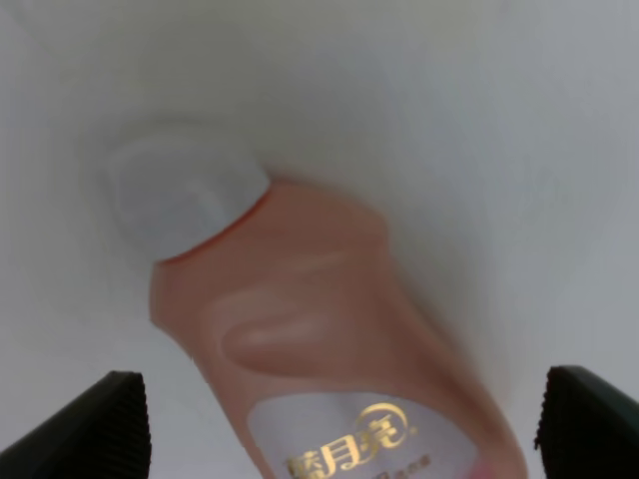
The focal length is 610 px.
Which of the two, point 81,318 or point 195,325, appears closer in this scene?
point 195,325

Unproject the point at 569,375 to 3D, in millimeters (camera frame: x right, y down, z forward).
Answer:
(42, 24, 103)

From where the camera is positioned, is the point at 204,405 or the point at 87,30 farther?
the point at 204,405

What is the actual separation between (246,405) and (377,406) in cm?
2.7

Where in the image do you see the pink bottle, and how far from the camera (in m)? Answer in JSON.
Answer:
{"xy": [329, 330], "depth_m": 0.122}

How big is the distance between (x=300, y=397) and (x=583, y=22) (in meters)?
0.095

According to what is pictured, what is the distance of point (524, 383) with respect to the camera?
15.5 cm

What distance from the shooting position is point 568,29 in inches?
4.88

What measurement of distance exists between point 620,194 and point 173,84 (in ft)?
0.329

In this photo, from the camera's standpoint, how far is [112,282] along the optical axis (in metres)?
0.145

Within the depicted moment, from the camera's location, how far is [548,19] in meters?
0.123

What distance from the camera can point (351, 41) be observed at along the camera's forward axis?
12.5cm

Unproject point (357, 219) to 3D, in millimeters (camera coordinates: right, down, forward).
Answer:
(9, -4, 131)

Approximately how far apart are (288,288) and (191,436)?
0.216ft

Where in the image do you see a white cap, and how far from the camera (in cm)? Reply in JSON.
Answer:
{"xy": [185, 193], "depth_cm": 11.8}

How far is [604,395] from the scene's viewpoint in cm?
9.5

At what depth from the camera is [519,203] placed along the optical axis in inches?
5.42

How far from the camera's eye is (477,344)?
0.148 meters
